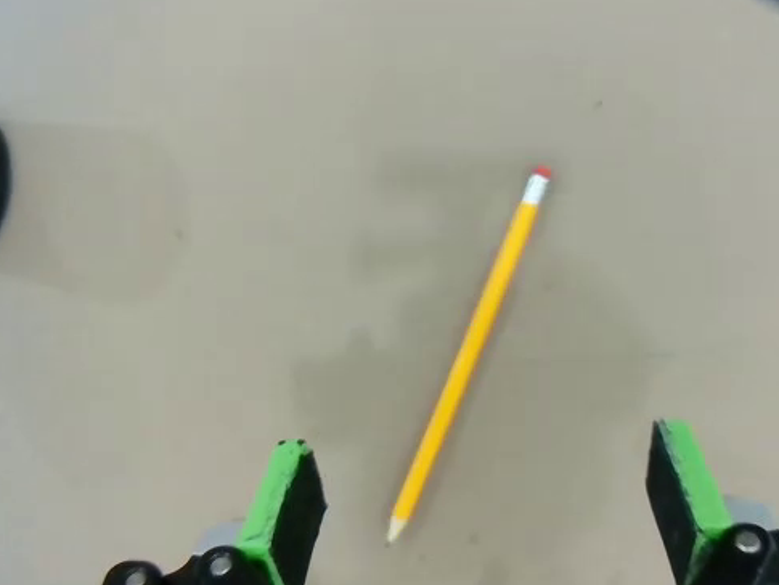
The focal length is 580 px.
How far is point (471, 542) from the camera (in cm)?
26.7
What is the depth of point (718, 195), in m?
0.259
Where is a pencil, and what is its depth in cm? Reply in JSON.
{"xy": [466, 354], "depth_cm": 25.1}
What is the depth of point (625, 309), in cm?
26.0
